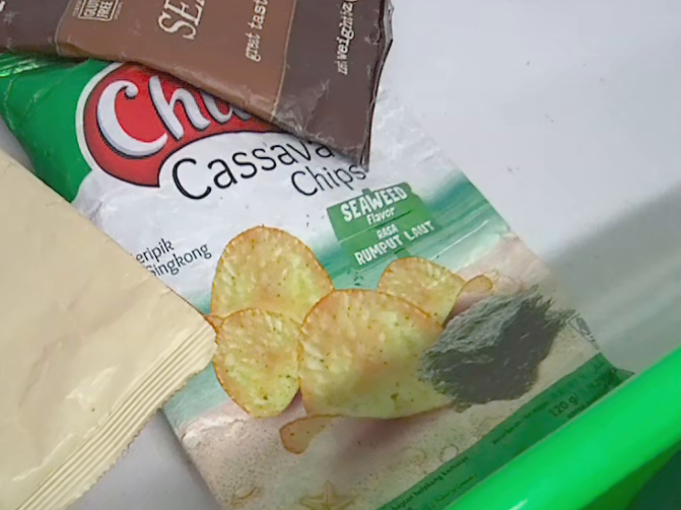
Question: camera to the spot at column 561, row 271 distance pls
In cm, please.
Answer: 32.7 centimeters

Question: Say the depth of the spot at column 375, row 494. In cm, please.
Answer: 24.0 centimeters

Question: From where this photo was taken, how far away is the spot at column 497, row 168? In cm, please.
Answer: 35.5 centimeters

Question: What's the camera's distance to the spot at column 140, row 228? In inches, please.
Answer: 10.3 inches

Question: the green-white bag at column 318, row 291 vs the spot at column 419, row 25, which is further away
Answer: the spot at column 419, row 25

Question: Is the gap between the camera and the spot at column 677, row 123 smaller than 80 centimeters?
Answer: yes

